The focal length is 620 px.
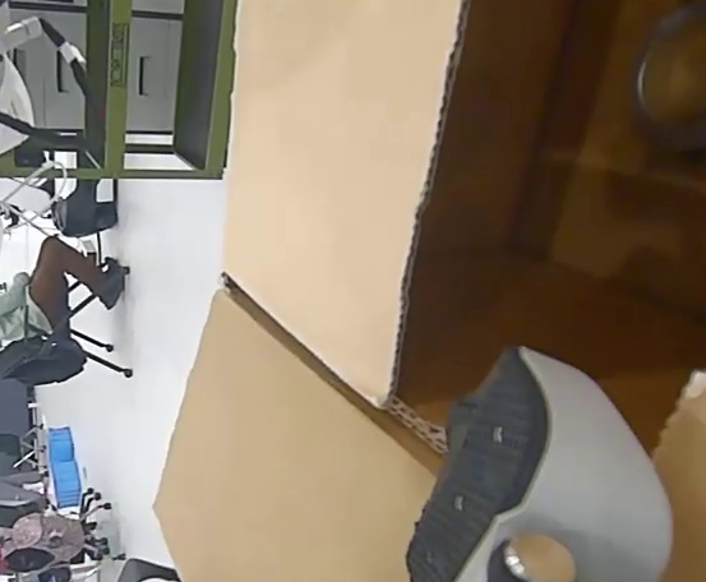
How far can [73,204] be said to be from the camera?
3.31 m

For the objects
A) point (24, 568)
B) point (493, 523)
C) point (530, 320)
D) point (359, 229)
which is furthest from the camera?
point (24, 568)

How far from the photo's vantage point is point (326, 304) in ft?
0.61

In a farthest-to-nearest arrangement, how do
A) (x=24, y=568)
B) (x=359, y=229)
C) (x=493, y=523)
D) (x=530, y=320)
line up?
1. (x=24, y=568)
2. (x=530, y=320)
3. (x=359, y=229)
4. (x=493, y=523)

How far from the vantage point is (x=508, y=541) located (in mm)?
78

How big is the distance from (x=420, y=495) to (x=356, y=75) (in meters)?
0.11

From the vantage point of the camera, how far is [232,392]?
22.4 cm

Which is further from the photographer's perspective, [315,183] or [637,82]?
[637,82]

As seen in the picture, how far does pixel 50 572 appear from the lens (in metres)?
3.21

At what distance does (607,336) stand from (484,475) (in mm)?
153

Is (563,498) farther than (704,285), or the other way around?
(704,285)

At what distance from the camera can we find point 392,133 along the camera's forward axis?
15.9 centimetres

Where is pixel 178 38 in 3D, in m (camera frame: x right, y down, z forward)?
(-0.529, -0.769, 1.848)

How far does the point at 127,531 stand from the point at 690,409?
148.84 inches

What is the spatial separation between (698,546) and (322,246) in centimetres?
11.9

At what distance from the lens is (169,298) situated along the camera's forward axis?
9.030 feet

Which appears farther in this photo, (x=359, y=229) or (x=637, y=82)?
(x=637, y=82)

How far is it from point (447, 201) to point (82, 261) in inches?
134.95

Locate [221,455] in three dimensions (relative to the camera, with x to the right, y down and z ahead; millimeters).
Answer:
(-50, 62, 224)

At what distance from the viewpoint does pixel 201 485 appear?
23.5 cm

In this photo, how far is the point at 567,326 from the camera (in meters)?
0.23

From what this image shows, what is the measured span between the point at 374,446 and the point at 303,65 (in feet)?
0.36

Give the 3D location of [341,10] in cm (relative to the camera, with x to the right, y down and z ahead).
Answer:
(-0.4, -7.3, 16.9)
